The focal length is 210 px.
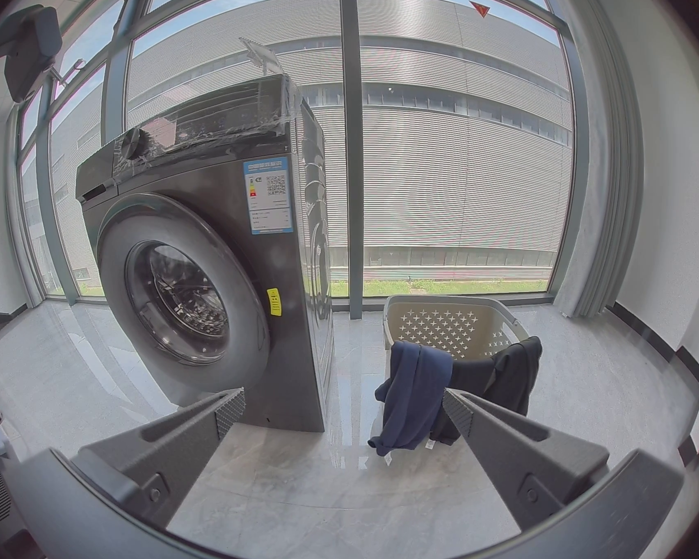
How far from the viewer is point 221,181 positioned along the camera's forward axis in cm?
27.1

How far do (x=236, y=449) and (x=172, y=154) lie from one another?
2.448 ft

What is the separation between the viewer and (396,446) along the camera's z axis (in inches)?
16.83

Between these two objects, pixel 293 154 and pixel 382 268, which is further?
pixel 382 268

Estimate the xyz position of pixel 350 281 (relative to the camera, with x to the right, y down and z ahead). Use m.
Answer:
(0.005, 0.010, 1.033)

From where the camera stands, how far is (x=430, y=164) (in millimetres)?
964

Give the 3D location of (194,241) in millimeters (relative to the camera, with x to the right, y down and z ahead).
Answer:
(-236, -59, 277)

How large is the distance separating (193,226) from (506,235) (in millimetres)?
1463

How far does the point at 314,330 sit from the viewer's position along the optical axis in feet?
1.41

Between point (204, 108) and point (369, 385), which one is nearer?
point (204, 108)

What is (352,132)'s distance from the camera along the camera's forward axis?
766mm

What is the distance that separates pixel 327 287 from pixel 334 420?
0.43 meters

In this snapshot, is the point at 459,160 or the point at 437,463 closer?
the point at 437,463

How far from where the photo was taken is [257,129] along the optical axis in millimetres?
235

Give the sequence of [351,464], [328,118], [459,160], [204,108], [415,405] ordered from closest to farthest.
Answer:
1. [204,108]
2. [415,405]
3. [351,464]
4. [328,118]
5. [459,160]

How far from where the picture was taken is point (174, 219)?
0.26 metres

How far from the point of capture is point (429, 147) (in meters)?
0.93

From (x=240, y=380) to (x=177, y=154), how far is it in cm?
44.2

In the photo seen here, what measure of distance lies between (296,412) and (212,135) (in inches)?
24.44

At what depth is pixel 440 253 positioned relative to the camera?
3.802 ft

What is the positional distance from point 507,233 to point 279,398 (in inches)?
55.58

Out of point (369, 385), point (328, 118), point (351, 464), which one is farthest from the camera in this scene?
point (328, 118)

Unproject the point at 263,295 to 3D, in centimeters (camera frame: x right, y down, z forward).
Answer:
(-14.6, 2.8, 34.9)
